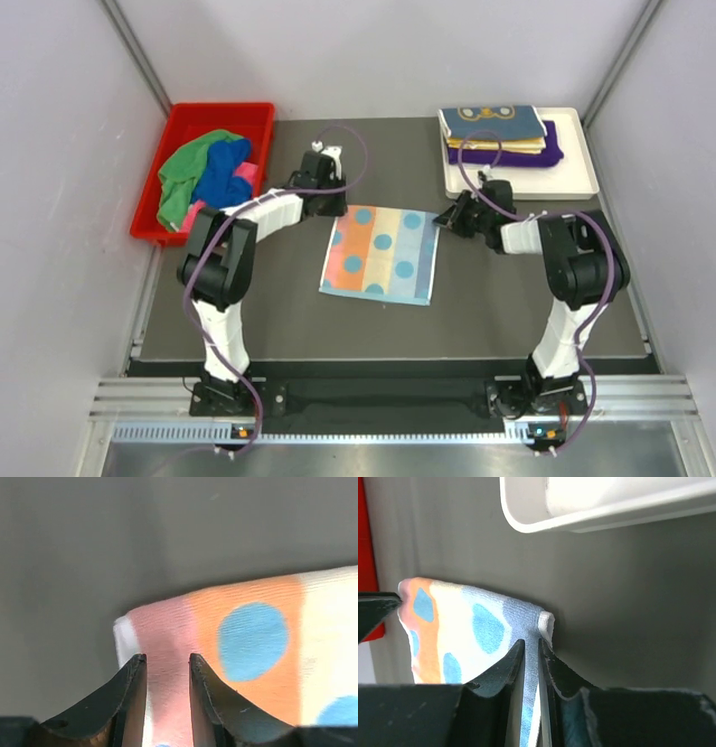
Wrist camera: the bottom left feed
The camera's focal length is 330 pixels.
Need depth of the dotted towel at 262,645 from the camera. (in centimeters)

roughly 17.7 centimeters

Operator check: the dotted towel at 262,645 left or right of TCP?

right

